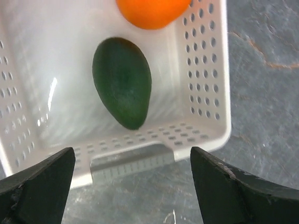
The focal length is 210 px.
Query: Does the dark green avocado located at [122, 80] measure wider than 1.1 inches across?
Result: yes
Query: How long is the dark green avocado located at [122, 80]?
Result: 3.4 inches
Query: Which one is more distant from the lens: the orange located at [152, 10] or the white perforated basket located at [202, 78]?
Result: the white perforated basket
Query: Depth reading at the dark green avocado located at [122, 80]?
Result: 7.5 inches
